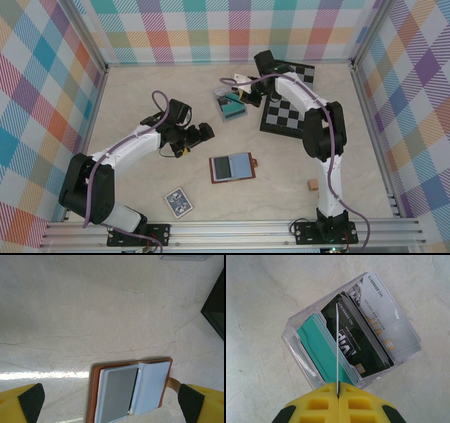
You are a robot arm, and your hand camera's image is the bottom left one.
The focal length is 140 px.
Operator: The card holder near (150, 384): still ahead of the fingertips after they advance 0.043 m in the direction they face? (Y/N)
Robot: Y
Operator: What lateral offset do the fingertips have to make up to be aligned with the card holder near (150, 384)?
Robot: 0.068 m right
